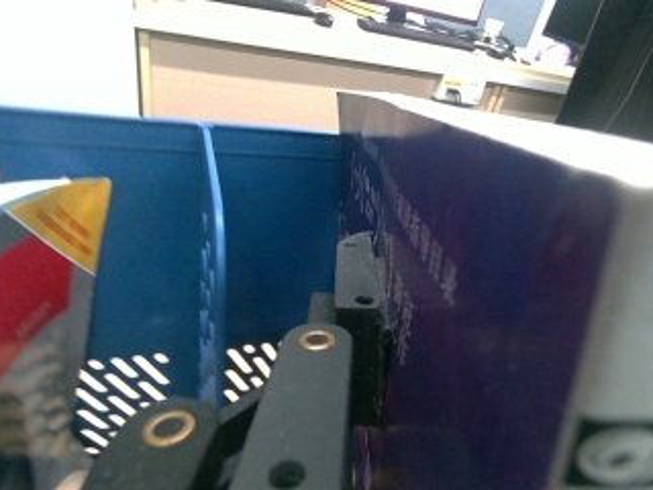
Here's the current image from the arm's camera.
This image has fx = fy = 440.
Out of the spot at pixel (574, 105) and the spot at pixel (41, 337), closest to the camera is the spot at pixel (41, 337).
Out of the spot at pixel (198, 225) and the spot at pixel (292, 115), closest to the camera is the spot at pixel (198, 225).
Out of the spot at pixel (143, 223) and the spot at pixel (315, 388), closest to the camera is the spot at pixel (315, 388).
